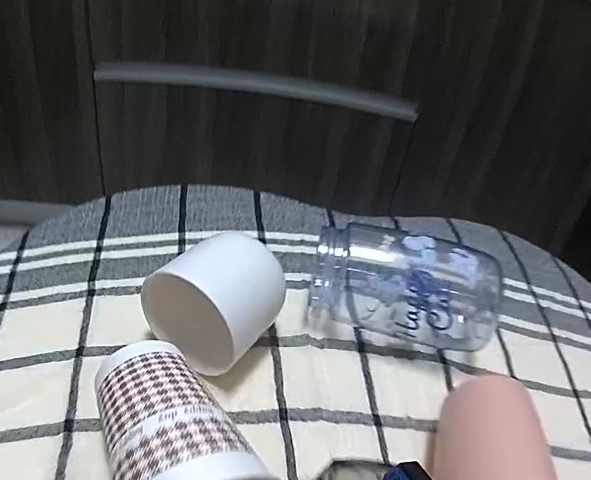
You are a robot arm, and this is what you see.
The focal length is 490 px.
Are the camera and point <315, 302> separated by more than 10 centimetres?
Yes.

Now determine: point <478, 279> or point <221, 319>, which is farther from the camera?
Point <478, 279>.

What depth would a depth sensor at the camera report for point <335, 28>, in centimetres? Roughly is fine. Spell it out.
Seventy-eight centimetres.

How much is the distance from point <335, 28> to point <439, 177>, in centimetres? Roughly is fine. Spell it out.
Thirty-five centimetres.

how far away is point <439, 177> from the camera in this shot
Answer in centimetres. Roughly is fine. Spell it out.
Ninety-four centimetres.

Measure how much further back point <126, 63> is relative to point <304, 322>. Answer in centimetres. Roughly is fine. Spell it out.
Forty-nine centimetres.

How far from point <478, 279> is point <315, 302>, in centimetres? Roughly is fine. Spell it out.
Eleven centimetres.

